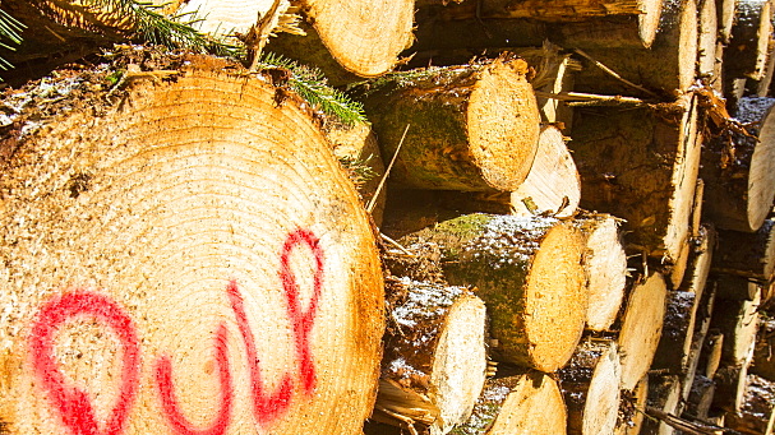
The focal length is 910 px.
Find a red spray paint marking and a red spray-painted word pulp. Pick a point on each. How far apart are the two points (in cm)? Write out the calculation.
Red spray paint marking: at (81, 405), depth ≈ 57.2 cm
Red spray-painted word pulp: at (129, 376), depth ≈ 59.8 cm
Offset across the image ≈ 2.8 cm
Depth offset = 59.8 − 57.2 = 2.6 cm
Distance = √(offset across the image² + depth offset²) = √(2.8² + 2.6²) = 3.8 cm
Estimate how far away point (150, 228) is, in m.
0.597
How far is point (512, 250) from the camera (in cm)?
93.0
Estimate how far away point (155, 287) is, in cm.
60.7
